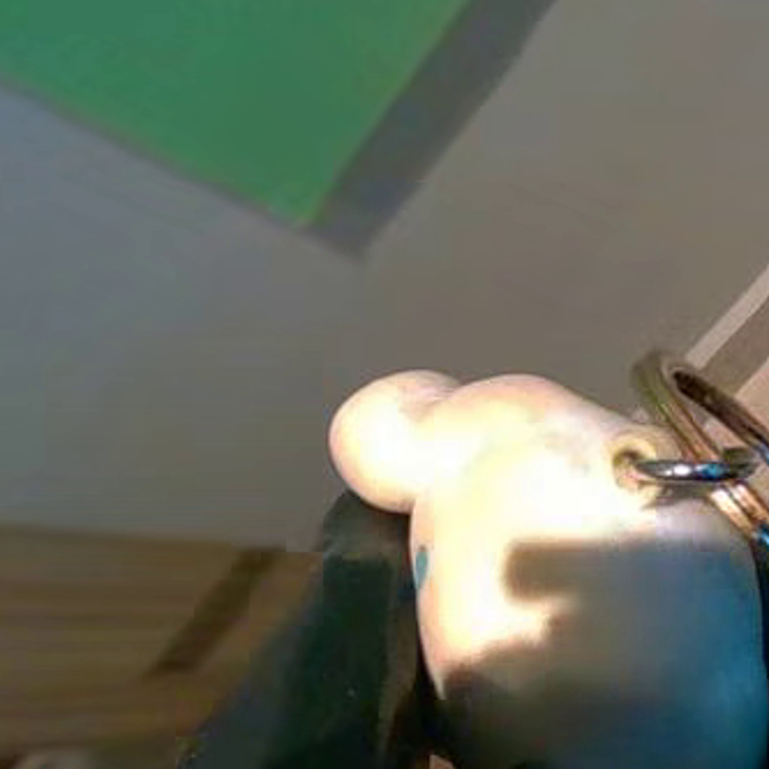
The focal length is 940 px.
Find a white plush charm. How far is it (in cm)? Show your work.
Pixel: (592, 643)
Endpoints: (441, 703), (753, 582)
Size in pixels = sqrt((753 - 441)^2 + (703 - 582)^2) = 335 px
Actual size ≈ 2.5 cm
Depth = focal length * actual size / size in pixels = 940 * 2.5 / 335 = 7.0 cm
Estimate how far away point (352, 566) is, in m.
0.078
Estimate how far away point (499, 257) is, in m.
0.675
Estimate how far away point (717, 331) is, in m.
0.895
